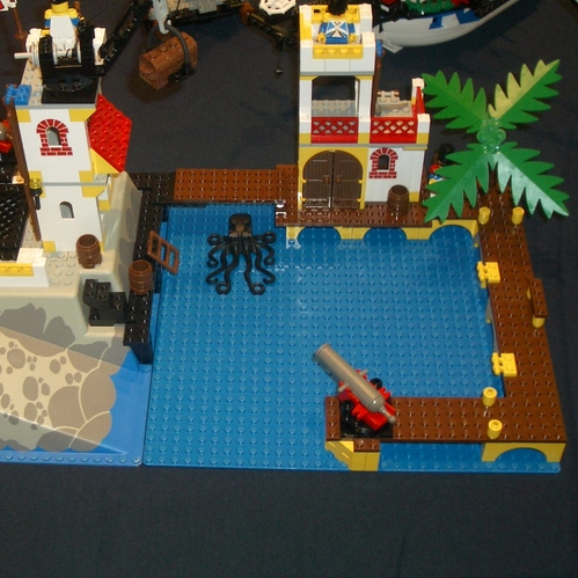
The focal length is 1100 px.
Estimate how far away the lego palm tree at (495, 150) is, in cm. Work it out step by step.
Edge pixels: (549, 62), (549, 218)
Physical size ≈ 10.5 cm
Size in the image = 218 - 62 = 156 px
Depth = focal length · physical size / size in the image = 1100 · 10.5 / 156 = 74.0 cm
